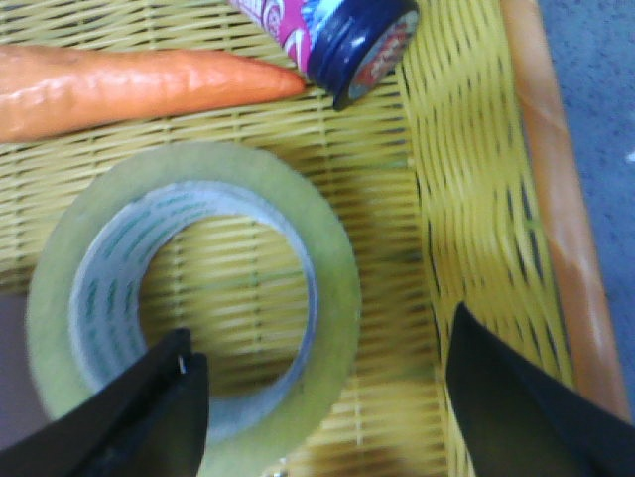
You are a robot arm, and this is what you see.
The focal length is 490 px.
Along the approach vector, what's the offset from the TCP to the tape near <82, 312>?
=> Approximately 45 mm.
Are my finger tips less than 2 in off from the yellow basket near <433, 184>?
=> No.
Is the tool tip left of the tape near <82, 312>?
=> No.
